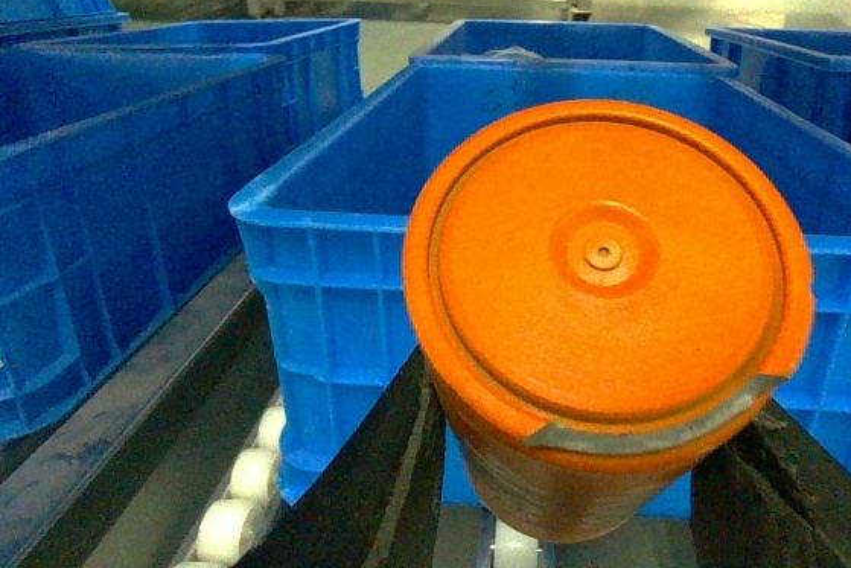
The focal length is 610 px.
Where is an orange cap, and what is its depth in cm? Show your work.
Position in the image: (606, 267)
Endpoints: (406, 277), (807, 258)
Span in the image = √((807 − 406)² + (277 − 258)²) = 401 px
Physical span ≈ 4.3 cm
Depth = focal length × physical span / span in the image = 610 × 4.3 / 401 = 6.5 cm
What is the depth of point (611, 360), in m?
0.06
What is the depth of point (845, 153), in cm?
35.2
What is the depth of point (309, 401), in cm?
28.4
